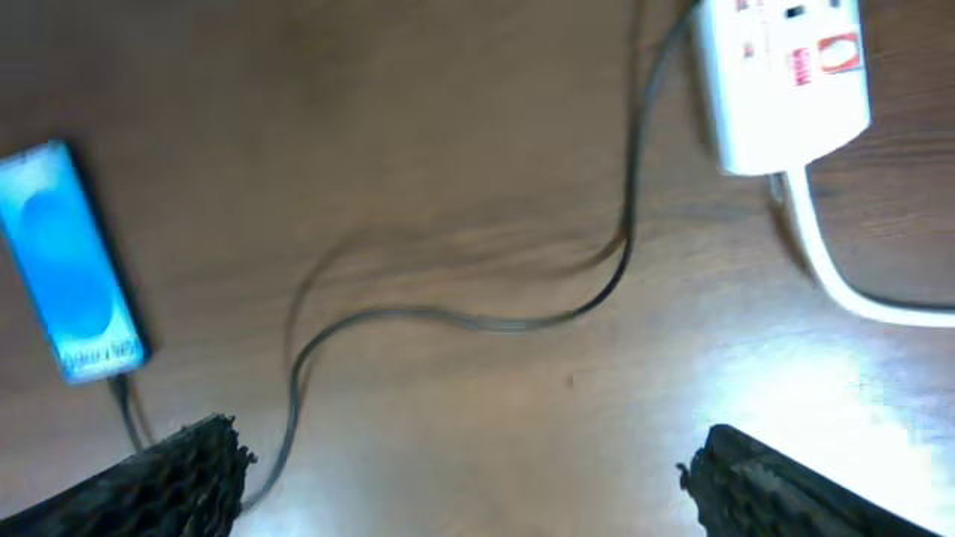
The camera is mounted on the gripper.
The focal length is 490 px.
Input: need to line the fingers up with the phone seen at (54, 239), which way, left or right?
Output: Left
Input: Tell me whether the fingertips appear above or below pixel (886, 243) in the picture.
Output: Below
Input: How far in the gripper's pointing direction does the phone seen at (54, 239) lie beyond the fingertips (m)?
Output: 0.238 m
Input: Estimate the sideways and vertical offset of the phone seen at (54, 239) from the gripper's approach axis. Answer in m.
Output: 0.294 m to the left, 0.050 m down
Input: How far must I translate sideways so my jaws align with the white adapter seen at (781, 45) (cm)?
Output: 14.8 cm to the right
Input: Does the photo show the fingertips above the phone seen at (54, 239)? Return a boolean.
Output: False
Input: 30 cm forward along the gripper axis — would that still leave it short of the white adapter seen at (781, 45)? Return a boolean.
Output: False
